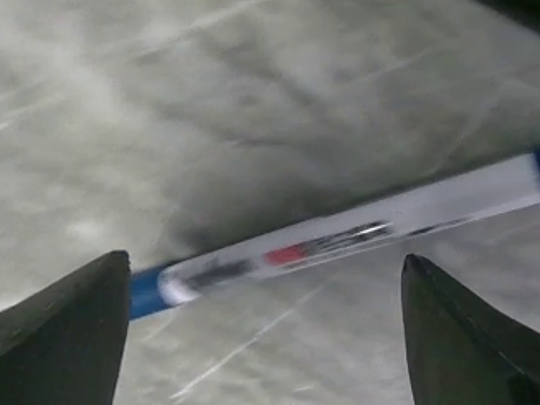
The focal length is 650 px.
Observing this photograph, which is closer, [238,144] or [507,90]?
[507,90]

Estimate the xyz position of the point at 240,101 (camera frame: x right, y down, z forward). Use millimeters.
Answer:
(-6, -20, 132)

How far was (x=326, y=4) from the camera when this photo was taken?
0.373 feet

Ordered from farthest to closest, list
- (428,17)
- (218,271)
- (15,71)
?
(218,271) > (15,71) > (428,17)

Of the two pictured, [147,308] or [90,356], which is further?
[147,308]

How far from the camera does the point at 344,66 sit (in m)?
0.122

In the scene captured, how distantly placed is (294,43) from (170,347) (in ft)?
0.375

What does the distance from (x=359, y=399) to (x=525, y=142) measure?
0.107 meters

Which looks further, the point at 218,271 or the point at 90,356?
the point at 218,271

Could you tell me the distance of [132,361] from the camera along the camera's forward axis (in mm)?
210

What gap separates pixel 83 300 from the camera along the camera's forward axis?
117 millimetres

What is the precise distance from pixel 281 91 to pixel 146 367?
119 millimetres

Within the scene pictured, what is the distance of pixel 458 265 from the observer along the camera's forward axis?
6.04 inches

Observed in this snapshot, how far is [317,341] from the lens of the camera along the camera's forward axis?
184mm

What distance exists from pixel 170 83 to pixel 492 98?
0.063 m

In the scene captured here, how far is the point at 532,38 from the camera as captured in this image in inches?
4.37

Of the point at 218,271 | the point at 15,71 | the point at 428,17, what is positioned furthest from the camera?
the point at 218,271

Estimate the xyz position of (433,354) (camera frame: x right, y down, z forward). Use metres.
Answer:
(0.029, 0.027, 0.114)

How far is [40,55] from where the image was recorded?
0.133 meters

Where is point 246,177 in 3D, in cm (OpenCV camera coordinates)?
(-0.5, -0.6, 14.6)

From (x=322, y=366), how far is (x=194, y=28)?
11.1 cm

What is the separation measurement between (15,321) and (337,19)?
0.242 ft

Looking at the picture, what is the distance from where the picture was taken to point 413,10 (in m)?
0.111
